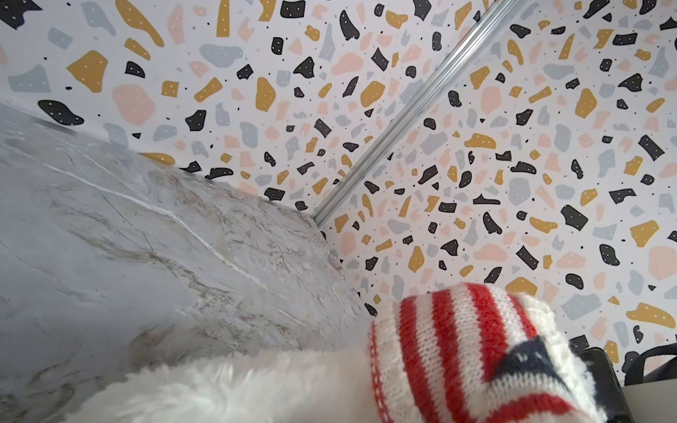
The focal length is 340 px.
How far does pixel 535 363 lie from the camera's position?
0.098 meters

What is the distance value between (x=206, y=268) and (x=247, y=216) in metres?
0.196

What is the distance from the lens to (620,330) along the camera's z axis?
578 mm

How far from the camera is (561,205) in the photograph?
69.3 centimetres

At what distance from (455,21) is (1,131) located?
2.620 feet

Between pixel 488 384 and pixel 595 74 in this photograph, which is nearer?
pixel 488 384

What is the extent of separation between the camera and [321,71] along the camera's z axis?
717 mm

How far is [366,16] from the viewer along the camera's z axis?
68.9cm

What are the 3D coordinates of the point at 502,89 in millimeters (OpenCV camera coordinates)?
(404, -273, 813)

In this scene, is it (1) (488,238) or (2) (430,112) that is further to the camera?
(2) (430,112)

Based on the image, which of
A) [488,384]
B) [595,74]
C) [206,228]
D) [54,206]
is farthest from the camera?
[595,74]

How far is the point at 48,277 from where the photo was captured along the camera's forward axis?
0.364m

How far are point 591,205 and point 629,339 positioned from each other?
0.269 metres

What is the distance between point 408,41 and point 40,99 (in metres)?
0.632

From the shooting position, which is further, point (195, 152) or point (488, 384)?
point (195, 152)

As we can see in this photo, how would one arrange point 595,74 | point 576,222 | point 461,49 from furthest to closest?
point 461,49 → point 595,74 → point 576,222

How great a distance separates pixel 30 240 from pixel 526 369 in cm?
46.2

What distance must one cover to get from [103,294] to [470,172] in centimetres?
73.7

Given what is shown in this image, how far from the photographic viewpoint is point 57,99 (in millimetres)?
550

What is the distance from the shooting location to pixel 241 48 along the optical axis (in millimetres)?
622

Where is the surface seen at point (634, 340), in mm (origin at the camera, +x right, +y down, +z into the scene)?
(585, 235, 561)

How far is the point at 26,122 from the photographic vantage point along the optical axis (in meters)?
0.501

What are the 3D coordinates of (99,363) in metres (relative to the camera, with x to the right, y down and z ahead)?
(-0.218, 0.134, 0.330)
